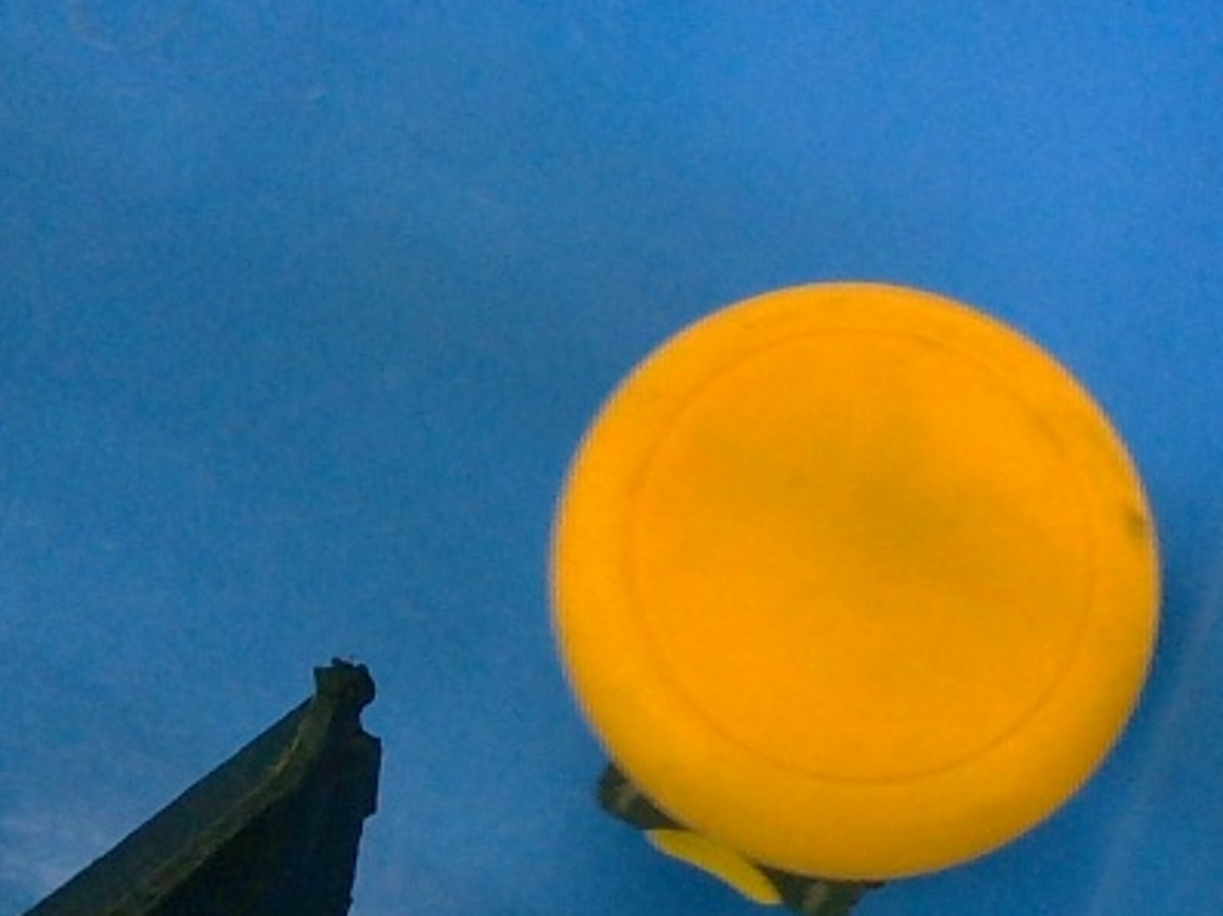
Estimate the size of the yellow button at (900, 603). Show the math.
Actual span ≈ 3.9 cm
Opposite edges: (585, 445), (1126, 716)
Apparent span = sqrt((1126 - 585)^2 + (716 - 445)^2) = 605 px
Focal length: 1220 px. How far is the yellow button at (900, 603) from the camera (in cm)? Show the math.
Distance from the camera = focal length * actual span / apparent span = 1220 * 3.9 / 605 = 7.9 cm
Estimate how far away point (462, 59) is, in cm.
17.7
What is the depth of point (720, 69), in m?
0.178
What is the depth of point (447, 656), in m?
0.145
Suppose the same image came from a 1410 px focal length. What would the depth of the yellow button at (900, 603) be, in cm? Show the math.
Distance from the camera = focal length * actual span / apparent span = 1410 * 3.9 / 605 = 9.1 cm
